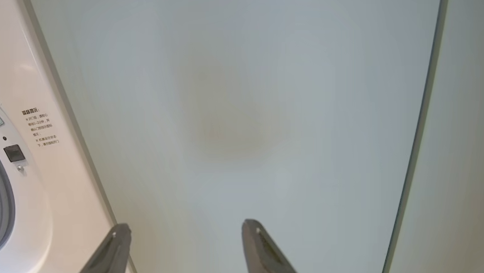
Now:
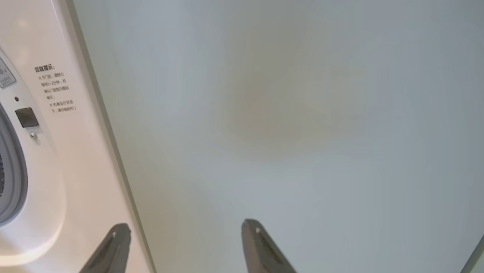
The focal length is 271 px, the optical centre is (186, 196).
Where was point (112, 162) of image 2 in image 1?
[92, 183]
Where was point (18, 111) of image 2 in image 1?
[6, 149]
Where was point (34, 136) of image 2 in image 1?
[21, 169]
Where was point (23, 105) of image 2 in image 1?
[10, 143]
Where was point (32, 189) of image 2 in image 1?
[19, 218]
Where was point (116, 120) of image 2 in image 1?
[93, 148]
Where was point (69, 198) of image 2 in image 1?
[55, 220]
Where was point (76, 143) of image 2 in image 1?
[60, 170]
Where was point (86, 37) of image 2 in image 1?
[65, 85]
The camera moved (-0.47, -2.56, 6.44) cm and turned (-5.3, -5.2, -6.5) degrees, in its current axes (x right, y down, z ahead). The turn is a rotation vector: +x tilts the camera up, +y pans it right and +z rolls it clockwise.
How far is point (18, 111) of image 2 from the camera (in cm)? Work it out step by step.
Same point in image 1: (6, 149)
Lens distortion: small
Without the rotation = (6, 149) rotated by (5.3, 5.2, 6.5) degrees = (43, 108)
Parallax in x = 43 − 18 = 25 px
Pixels from centre = 43 − 186 = -143 px
Depth = (focal length × move right − pixels from centre × move ahead) / parallax = (271 × (-0.47) − (-143) × 6.44) / 25 = (-127.37 − (-920.92)) / 25 = 793.55 / 25 = 31.7 cm
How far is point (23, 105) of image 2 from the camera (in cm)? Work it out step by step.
Same point in image 1: (10, 143)
Lens distortion: small
Without the rotation = (10, 143) rotated by (5.3, 5.2, 6.5) degrees = (47, 102)
Parallax in x = 47 − 23 = 24 px
Pixels from centre = 47 − 186 = -139 px
Depth = (focal length × move right − pixels from centre × move ahead) / parallax = (271 × (-0.47) − (-139) × 6.44) / 24 = (-127.37 − (-895.16)) / 24 = 767.79 / 24 = 32.0 cm
